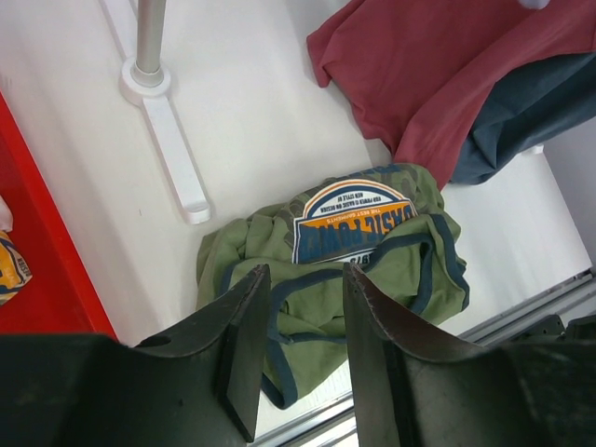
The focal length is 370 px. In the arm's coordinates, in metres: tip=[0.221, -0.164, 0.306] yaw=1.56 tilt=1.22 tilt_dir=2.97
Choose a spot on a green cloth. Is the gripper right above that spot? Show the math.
Green cloth: pixel (379, 218)
Going straight down, the gripper lands at: (206, 316)
Gap right in the picture ≈ 0.195 m
Gap up in the picture ≈ 0.123 m
Picture right, in the arm's axes = (cos(yaw), sin(yaw)) = (cos(1.56), sin(1.56)) = (0.011, 1.000)
Picture up, in the arm's axes = (-sin(yaw), cos(yaw)) = (-1.000, 0.011)
Move = gap right × picture right + gap up × picture up = 0.195 × (0.011, 1.000) + 0.123 × (-1.000, 0.011) = (-0.121, 0.196) m
Target = tip + move = (0.221, -0.164) + (-0.121, 0.196) = (0.100, 0.032) m
Distance to move = √((-0.121)² + 0.196²) = 0.230 m
Lined up (within 0.02 m)? 0.230 ≥ 0.02, so no
